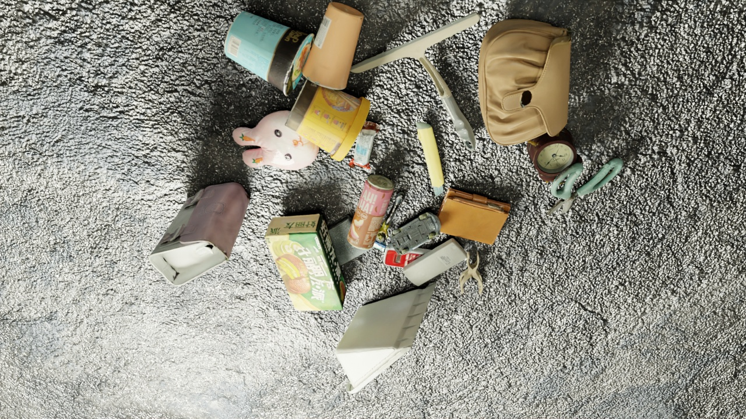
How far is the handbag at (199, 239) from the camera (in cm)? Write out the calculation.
Edges: (239, 183), (172, 284)
Physical size across the line of sight ≈ 23.6 cm
Apparent size = √((239 - 172)² + (284 - 183)²) = 121 px
Focal length ≈ 530 px
Depth = focal length × physical size / apparent size = 530 × 23.6 / 121 = 103.4 cm
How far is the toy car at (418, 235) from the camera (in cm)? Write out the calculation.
Edges: (392, 246), (438, 219)
Physical size across the line of sight ≈ 11.1 cm
Apparent size = √((438 - 392)² + (246 - 219)²) = 53 px
Depth = focal length × physical size / apparent size = 530 × 11.1 / 53 = 111.0 cm
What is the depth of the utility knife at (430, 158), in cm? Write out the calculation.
Edges: (422, 121), (441, 193)
Physical size across the line of sight ≈ 14.2 cm
Apparent size = √((441 - 422)² + (193 - 121)²) = 74 px
Depth = focal length × physical size / apparent size = 530 × 14.2 / 74 = 101.7 cm
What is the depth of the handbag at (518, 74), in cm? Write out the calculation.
Edges: (522, 19), (522, 142)
Physical size across the line of sight ≈ 20.3 cm
Apparent size = 142 - 19 = 123 px
Depth = focal length × physical size / apparent size = 530 × 20.3 / 123 = 87.5 cm
